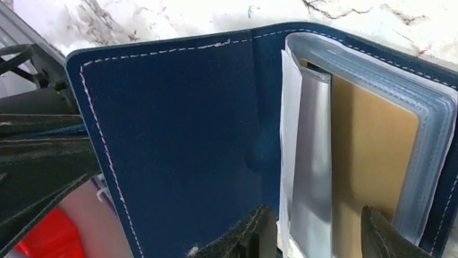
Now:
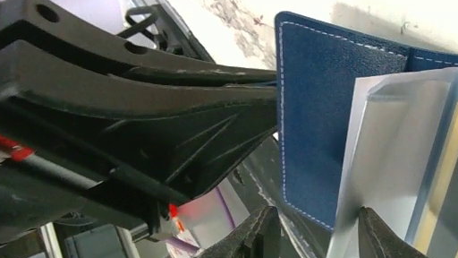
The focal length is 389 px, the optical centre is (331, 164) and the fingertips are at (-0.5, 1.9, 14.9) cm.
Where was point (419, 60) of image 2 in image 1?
[259, 38]
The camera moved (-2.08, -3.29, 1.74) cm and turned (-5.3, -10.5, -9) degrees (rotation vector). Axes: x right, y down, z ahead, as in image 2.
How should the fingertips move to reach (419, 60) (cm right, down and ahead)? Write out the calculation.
Same point in image 1: (259, 38)
Lens distortion: small
With the camera's turn undone = (259, 38) rotated by (5.3, 10.5, 9) degrees = (353, -6)
Parallax in x = 353 - 419 = -66 px
Pixels from centre = 353 - 331 = 22 px
Depth = (focal length · move right - pixels from centre · move ahead) / parallax = (389 · (-2.08) - 22 · 1.74) / (-66) = (-809.12 - 38.28) / (-66) = -847.4 / (-66) = 12.8 cm
Right of the camera = (x - centre x) · depth / focal length = (419 - 331) · 12.8 / 389 = 2.9 cm
Down from the camera = (y - centre y) · depth / focal length = (60 - 164) · 12.8 / 389 = -3.4 cm
From the fingertips = (right, down, depth) - fingertips = (2.9, -3.4, 12.8) - (-0.5, 1.9, 14.9) = (3.4, -5.3, -2.1) cm
Between the fingers? no
